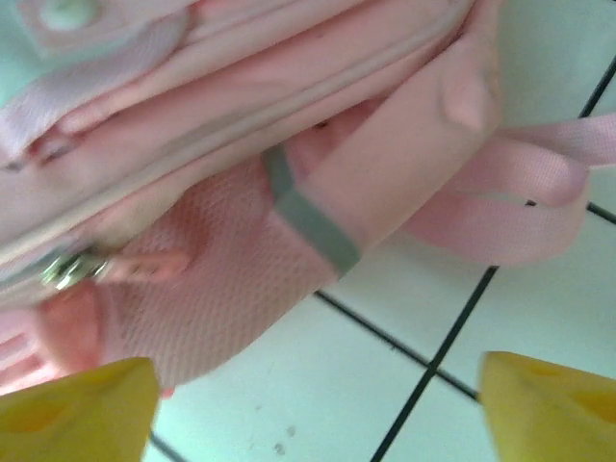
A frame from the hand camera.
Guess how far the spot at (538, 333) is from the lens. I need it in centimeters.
I'd estimate 16.7 cm.

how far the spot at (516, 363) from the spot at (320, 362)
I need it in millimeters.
Best guess: 107 mm.

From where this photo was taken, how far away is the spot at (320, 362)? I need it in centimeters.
It's about 17.5 cm away.

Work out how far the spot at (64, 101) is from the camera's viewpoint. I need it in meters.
0.106 m.

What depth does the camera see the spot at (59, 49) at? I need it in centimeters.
Maybe 10.9 cm.

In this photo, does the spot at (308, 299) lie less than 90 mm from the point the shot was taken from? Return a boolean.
false

